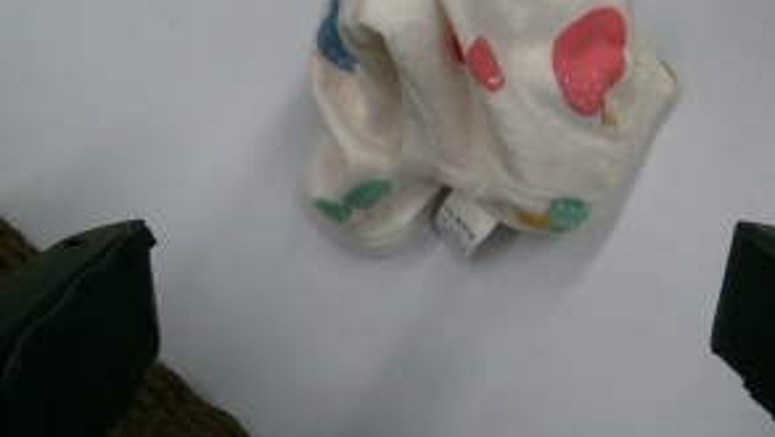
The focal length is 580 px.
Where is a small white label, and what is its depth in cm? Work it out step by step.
Pixel: (464, 221)
Edges: (442, 208), (480, 240)
Apparent span = √((480 - 442)² + (240 - 208)²) = 50 px
True span ≈ 1.9 cm
Distance = focal length × true span / apparent span = 580 × 1.9 / 50 = 22.0 cm
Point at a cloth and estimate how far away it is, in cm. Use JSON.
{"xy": [490, 78], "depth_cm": 16.3}
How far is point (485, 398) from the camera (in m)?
0.213
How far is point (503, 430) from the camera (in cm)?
20.9
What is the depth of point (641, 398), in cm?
20.6
